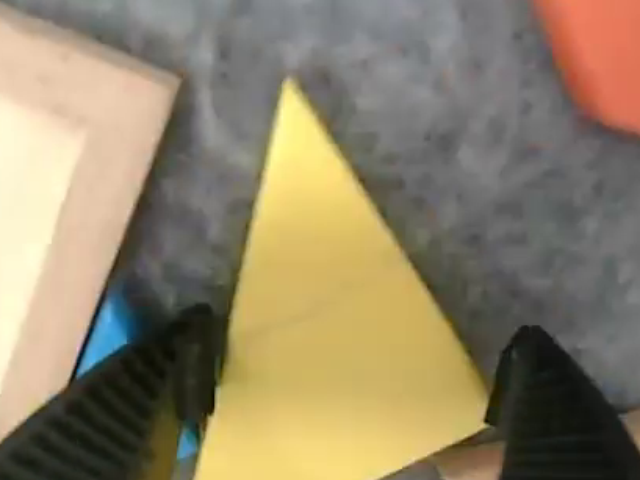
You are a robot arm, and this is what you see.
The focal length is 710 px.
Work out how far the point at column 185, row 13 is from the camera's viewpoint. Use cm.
10
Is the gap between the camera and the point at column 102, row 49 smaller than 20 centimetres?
yes
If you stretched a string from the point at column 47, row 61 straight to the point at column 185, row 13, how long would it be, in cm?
2
